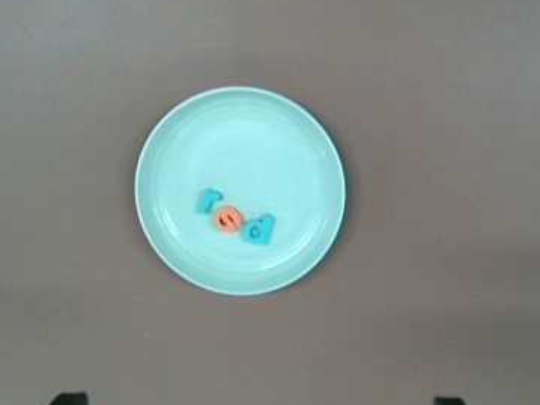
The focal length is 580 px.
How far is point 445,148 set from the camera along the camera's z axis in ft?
1.822

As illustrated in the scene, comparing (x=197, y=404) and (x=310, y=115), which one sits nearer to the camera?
(x=310, y=115)

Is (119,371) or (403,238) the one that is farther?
(119,371)

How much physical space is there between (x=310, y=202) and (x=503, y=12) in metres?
0.254

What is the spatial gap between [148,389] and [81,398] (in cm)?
49.3

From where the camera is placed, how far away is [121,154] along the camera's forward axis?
1.905ft

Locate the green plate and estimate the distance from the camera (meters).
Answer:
[182, 145], 0.564 meters

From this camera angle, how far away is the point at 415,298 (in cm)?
58.2

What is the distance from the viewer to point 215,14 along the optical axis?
1.805 ft

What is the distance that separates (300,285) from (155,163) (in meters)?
0.186

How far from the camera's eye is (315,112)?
55.9cm

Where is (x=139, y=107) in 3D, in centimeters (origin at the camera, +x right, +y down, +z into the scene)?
(-12.6, -9.2, 57.1)

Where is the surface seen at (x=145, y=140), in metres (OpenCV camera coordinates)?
(-0.121, -0.060, 0.576)

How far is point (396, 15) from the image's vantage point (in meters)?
0.538

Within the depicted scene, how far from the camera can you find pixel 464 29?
535 mm

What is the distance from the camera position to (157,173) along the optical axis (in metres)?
0.567

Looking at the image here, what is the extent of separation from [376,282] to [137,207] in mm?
246

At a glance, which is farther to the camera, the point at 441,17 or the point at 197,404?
the point at 197,404
